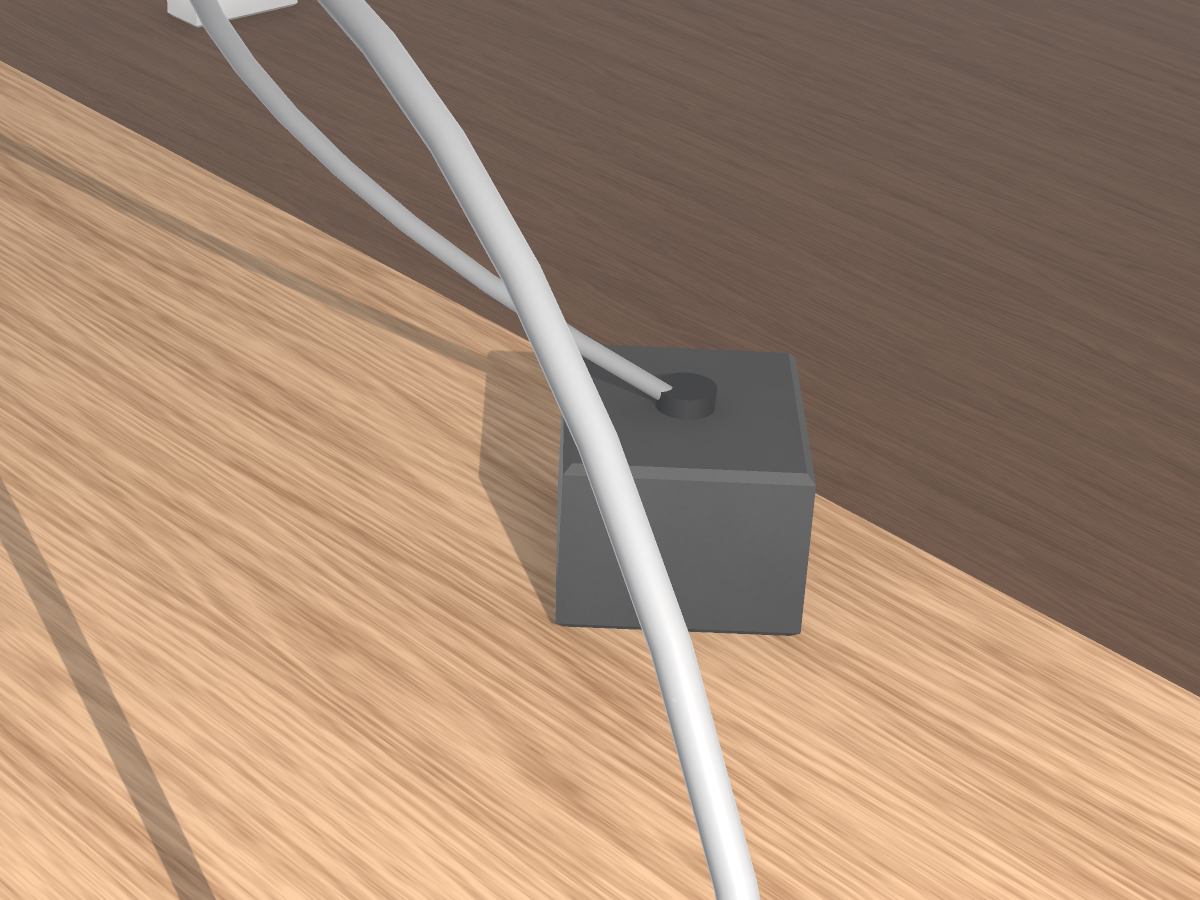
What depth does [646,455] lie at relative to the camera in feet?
1.895

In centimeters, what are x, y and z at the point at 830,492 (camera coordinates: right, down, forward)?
(19.5, 3.6, 220.1)

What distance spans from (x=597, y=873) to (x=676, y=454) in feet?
0.351

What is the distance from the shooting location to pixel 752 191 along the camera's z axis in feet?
9.112

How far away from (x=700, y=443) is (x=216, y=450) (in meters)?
0.141

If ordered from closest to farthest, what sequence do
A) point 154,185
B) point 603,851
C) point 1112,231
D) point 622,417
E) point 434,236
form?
1. point 603,851
2. point 434,236
3. point 622,417
4. point 154,185
5. point 1112,231

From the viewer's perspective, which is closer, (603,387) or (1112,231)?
(603,387)

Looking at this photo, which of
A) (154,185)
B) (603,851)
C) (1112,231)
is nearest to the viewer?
(603,851)

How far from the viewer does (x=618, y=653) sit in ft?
1.916

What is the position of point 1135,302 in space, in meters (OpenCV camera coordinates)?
(0.532, -0.146, 2.576)

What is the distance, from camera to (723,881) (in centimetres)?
26.1

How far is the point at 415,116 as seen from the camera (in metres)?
0.297

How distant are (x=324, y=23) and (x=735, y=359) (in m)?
2.630

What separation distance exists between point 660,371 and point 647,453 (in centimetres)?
4.1

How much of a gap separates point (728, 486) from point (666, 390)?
3.3 cm

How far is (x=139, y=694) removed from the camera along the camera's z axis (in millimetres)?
560

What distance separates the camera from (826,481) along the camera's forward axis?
7.276 feet

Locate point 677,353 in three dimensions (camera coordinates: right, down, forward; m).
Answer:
(0.019, -0.023, 0.624)

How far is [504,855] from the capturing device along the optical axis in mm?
517

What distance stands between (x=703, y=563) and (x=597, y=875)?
9.4 centimetres

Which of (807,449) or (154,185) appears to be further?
(154,185)

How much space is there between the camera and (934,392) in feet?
7.801

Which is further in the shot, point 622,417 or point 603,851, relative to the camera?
point 622,417
